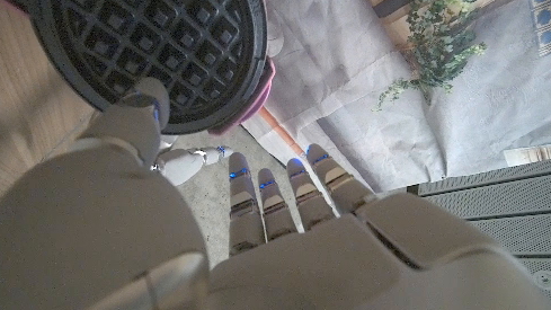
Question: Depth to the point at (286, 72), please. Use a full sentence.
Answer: The range from the camera to the point at (286, 72) is 28.8 inches.

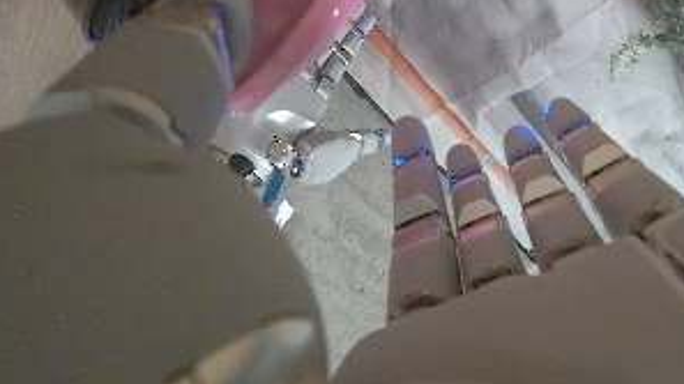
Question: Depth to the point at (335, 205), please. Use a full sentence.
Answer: The range from the camera to the point at (335, 205) is 40.6 inches.

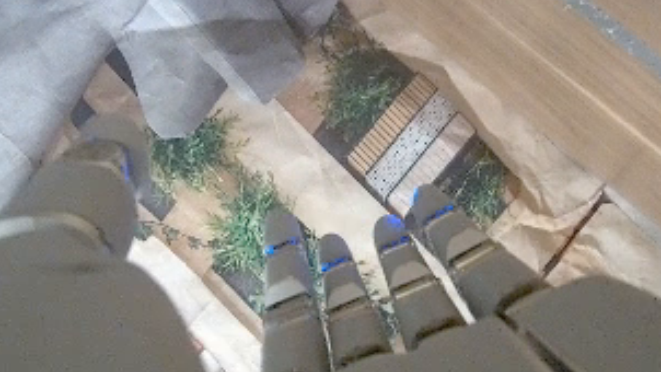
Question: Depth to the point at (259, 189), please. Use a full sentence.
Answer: The range from the camera to the point at (259, 189) is 22.1 inches.

